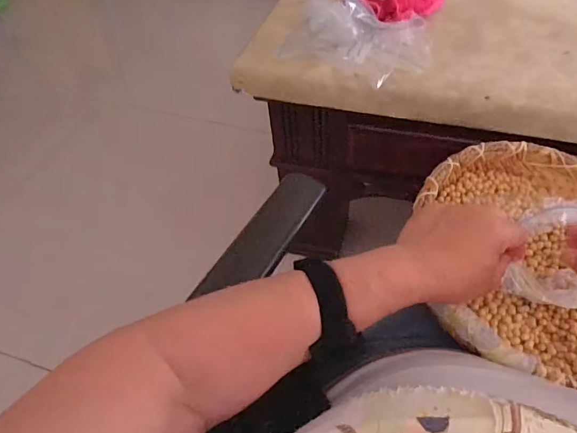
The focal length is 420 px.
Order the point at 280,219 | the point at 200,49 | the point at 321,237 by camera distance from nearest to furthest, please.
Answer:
the point at 280,219 → the point at 321,237 → the point at 200,49

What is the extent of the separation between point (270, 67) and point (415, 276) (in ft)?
1.336

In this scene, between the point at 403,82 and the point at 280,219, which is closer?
the point at 280,219

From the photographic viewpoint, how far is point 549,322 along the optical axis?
38.4 cm

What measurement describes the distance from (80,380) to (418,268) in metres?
0.221

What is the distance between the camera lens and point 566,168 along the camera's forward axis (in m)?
0.436

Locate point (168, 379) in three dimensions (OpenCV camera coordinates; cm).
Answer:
(-6.6, 8.9, 23.7)

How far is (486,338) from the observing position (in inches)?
12.83

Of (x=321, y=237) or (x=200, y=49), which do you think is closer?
(x=321, y=237)

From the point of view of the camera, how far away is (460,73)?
556mm

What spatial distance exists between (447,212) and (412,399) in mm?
162

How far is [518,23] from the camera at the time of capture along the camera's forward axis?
622mm

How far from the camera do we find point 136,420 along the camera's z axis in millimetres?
216

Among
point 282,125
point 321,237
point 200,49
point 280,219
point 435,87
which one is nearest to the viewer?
point 280,219

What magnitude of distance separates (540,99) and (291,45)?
0.334m

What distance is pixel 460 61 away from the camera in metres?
0.570

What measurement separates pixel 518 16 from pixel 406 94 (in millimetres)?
261

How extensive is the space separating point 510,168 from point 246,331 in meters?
0.361

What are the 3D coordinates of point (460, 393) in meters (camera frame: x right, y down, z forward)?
(0.101, 0.103, 0.243)

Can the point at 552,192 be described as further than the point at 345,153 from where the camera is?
No

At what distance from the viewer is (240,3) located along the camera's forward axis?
1704mm

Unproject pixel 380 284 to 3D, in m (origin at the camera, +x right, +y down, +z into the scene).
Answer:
(0.064, 0.047, 0.291)

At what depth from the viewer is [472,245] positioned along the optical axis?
316 mm
